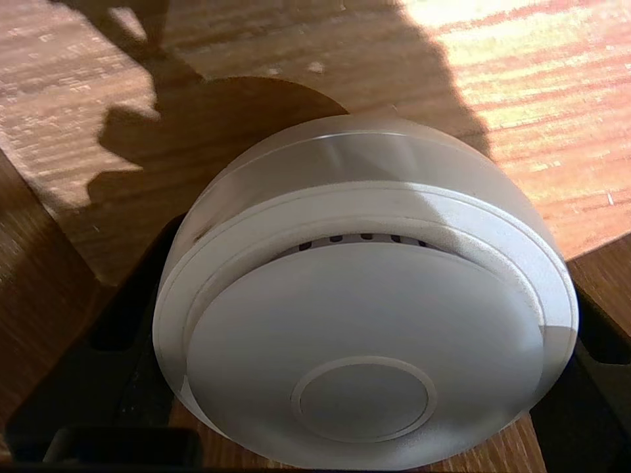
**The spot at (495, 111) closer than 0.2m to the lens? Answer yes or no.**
Yes.

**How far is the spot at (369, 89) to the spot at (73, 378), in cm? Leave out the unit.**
10.1

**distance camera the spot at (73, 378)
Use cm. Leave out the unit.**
7.2

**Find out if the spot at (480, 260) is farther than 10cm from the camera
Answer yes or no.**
No.

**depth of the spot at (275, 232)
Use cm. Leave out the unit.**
7.0

